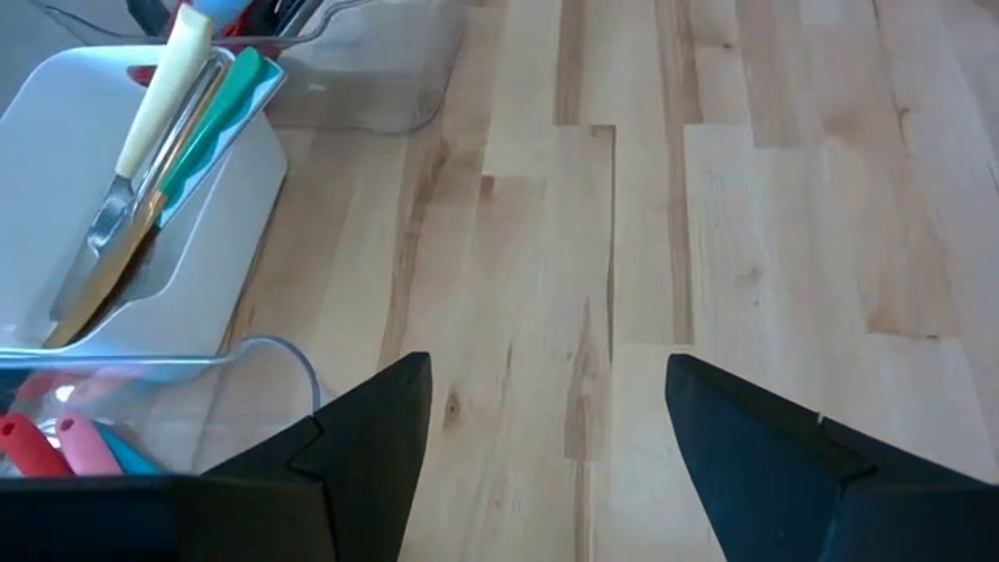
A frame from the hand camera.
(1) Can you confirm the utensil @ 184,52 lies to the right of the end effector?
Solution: nope
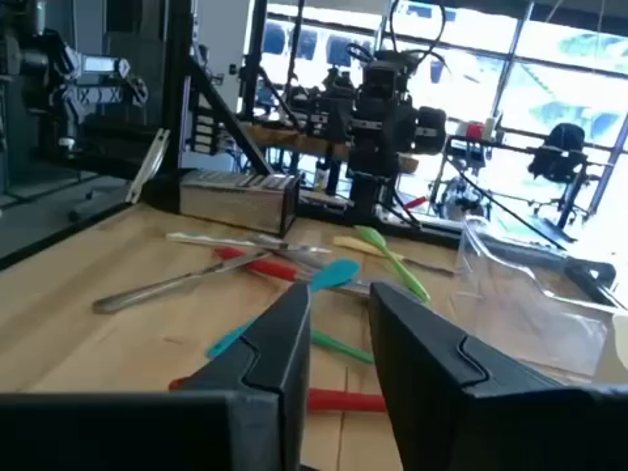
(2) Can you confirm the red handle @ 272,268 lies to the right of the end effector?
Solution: nope
